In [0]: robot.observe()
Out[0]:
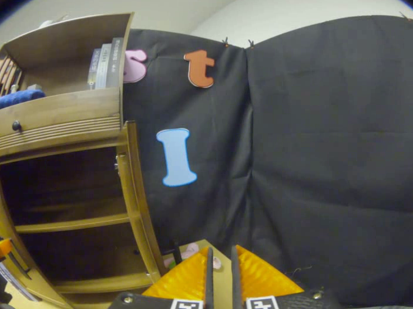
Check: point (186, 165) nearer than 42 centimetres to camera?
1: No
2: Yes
1
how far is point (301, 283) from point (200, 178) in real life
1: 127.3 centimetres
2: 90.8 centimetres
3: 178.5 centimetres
2
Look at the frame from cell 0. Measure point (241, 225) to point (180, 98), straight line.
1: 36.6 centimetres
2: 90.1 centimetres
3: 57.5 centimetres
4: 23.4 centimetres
2
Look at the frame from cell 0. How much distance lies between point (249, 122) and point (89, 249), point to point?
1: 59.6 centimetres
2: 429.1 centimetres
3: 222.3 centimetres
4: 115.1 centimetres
4
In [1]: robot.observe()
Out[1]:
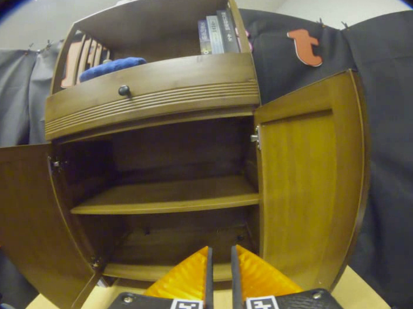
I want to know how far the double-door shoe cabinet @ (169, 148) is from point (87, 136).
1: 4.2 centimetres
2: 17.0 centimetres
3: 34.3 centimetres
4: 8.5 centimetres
3
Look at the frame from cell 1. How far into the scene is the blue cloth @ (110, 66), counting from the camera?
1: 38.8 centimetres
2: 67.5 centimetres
1
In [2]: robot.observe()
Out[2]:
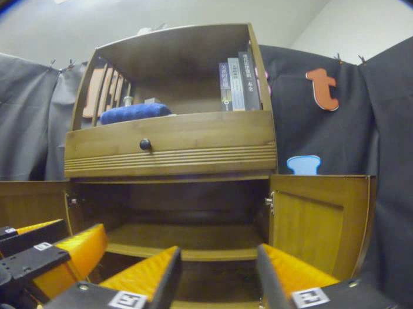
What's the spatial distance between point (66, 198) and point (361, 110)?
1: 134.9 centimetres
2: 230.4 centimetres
1
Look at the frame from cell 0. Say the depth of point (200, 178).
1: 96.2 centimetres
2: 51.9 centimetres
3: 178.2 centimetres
1
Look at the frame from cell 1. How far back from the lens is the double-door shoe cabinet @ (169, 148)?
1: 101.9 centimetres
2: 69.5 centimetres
2
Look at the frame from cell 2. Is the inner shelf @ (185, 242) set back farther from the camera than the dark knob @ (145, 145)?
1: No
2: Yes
2
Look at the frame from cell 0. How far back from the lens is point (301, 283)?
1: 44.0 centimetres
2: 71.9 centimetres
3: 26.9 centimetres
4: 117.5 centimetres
2
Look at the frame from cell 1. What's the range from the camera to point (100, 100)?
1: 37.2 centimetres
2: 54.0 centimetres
1
